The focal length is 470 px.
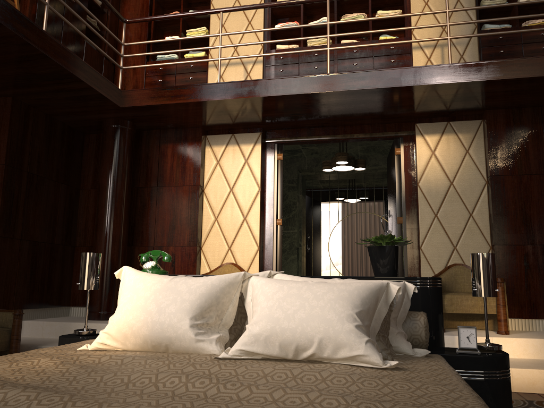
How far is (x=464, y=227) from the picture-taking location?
4202 millimetres

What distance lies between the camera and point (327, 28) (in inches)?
159

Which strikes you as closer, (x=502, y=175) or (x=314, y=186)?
(x=502, y=175)

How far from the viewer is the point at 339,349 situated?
4.55ft

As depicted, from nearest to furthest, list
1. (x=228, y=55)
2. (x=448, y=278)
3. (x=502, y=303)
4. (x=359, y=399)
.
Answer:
(x=359, y=399) < (x=502, y=303) < (x=448, y=278) < (x=228, y=55)

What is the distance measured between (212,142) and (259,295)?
347 cm

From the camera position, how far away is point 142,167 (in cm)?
489

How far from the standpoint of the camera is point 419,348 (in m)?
1.88

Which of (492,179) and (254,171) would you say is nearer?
(492,179)

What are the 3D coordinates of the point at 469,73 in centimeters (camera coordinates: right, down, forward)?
(155, -102, 368)

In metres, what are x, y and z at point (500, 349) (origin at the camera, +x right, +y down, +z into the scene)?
(0.91, 0.58, 1.87)

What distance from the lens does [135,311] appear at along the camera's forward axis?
5.19ft

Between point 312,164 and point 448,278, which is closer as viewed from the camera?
point 448,278

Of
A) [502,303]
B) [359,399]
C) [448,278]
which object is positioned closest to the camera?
[359,399]

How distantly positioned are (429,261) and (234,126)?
90.0 inches

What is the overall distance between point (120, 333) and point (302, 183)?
195 inches

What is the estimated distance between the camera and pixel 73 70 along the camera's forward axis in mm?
3647

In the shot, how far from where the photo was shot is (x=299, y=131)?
4.83 meters

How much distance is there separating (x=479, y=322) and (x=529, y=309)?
0.42 metres

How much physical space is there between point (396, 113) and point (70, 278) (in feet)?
11.8

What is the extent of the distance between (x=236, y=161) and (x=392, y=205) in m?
1.66

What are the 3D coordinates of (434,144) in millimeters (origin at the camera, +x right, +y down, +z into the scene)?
(1513, -555, 4377)

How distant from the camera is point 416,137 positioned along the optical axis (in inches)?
175
